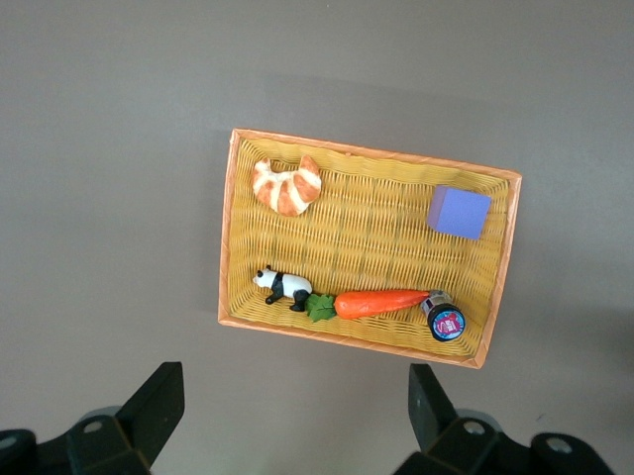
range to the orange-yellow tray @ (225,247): 21.6 inches.
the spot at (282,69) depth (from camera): 22.1 inches.
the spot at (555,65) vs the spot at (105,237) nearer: The spot at (555,65).
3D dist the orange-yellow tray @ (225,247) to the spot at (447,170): 12.9 inches.
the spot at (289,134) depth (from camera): 22.7 inches.
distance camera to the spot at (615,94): 21.1 inches.
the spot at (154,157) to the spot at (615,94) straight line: 26.8 inches.
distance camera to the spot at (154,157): 23.4 inches.
